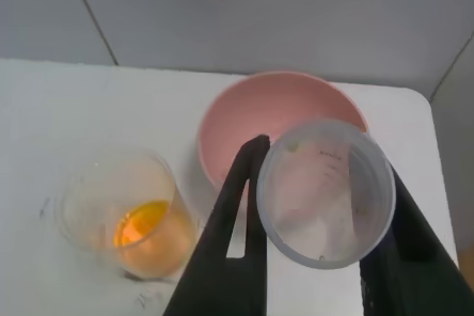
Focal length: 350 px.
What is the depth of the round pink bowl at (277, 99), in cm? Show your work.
True span ≈ 13.9 cm
Edge pixels: (199, 145), (339, 91)
Apparent span = sqrt((339 - 199)^2 + (145 - 91)^2) = 150 px
Distance from the camera = focal length * true span / apparent span = 350 * 13.9 / 150 = 32.4 cm
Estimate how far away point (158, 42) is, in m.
0.388
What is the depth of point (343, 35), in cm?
37.0
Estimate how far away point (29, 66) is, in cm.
41.9
